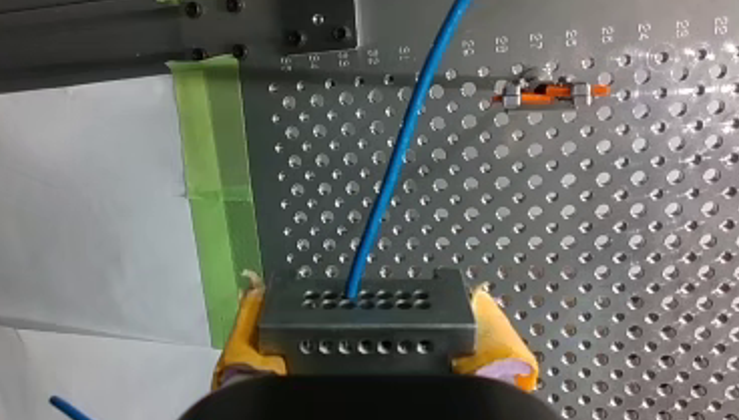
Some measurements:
pixel 99,49 depth value - 44.0 cm.
pixel 404,55 depth value - 38.9 cm.
pixel 667,322 depth value - 38.9 cm.
pixel 117,121 depth value - 44.6 cm.
pixel 326,31 depth value - 39.1 cm.
pixel 464,163 depth value - 39.5 cm.
camera range to pixel 637,13 - 35.6 cm.
